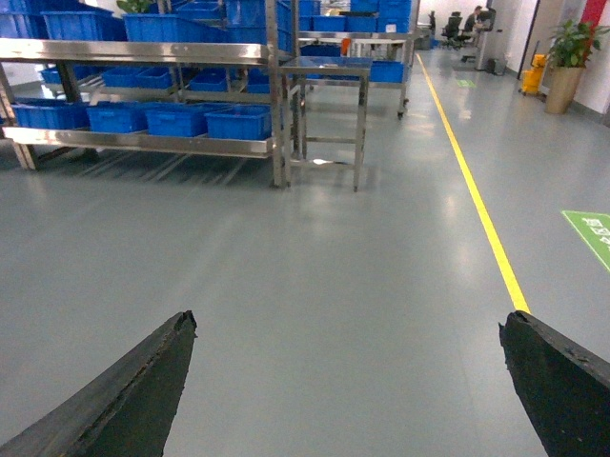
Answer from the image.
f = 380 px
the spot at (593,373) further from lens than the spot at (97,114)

nope

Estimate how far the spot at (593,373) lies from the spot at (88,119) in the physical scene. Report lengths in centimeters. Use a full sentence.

A string stretched from the spot at (88,119) to the spot at (593,373) would measure 321.3 cm.

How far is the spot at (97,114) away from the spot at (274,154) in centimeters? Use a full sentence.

Measured point to point, the spot at (97,114) and the spot at (274,154) are 120.0 cm apart.

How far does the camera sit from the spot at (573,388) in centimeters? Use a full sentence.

The estimated depth of the spot at (573,388) from the camera is 7.6 cm.

